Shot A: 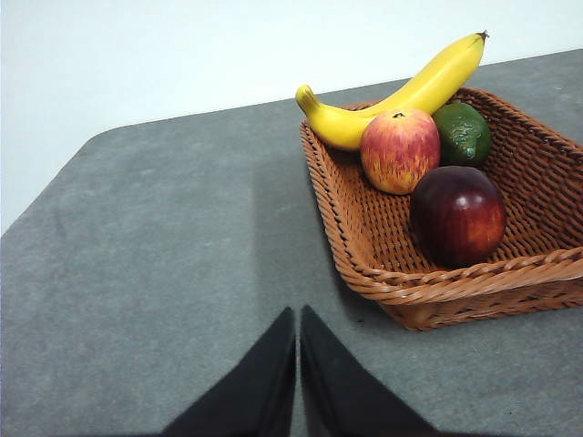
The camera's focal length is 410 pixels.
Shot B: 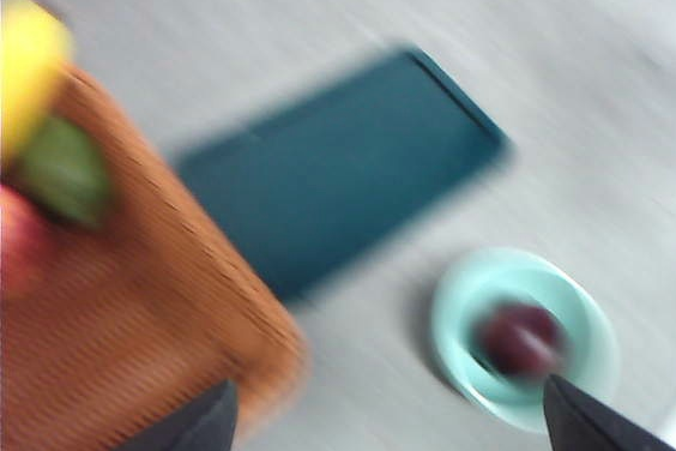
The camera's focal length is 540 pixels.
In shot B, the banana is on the left.
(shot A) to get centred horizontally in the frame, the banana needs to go left.
